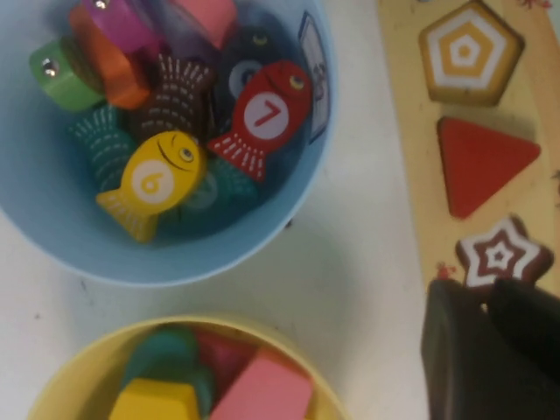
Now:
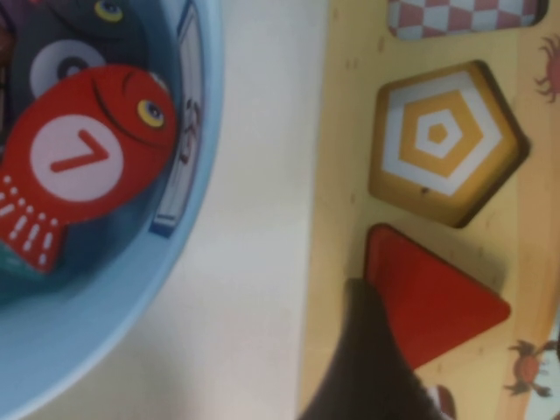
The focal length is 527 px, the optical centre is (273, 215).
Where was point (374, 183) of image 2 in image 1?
[432, 94]
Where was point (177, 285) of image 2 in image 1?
[327, 192]
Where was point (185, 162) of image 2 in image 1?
[320, 98]
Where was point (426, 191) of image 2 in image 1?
[468, 90]
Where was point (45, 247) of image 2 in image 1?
[260, 166]
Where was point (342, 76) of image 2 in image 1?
[395, 36]
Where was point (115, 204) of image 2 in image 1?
[289, 135]
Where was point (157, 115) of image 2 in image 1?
[299, 82]
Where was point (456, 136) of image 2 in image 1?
[476, 49]
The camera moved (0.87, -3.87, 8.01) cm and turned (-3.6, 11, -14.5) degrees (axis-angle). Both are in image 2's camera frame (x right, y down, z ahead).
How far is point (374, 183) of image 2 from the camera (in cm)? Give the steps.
Match in image 1: (432, 94)
Lens distortion: small
Corrected for the turn = (432, 94) rotated by (3.6, -11, 14.5) degrees = (357, 95)
Shift in y = 95 - 183 = -88 px
Pixels from centre = 95 - 215 = -120 px
Depth = (focal length * move down - pixels from centre * move ahead) / shift = (527 * (-3.87) - (-120) * 8.01) / (-88) = (-2039.49 - (-961.2)) / (-88) = -1078.29 / (-88) = 12.3 cm
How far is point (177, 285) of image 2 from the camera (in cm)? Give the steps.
Match in image 1: (327, 192)
Lens distortion: small
Corrected for the turn = (327, 192) rotated by (3.6, -11, 14.5) degrees = (235, 161)
Shift in y = 161 - 285 = -124 px
Pixels from centre = 161 - 215 = -54 px
Depth = (focal length * move down - pixels from centre * move ahead) / shift = (527 * (-3.87) - (-54) * 8.01) / (-124) = (-2039.49 - (-432.54)) / (-124) = -1606.95 / (-124) = 13.0 cm
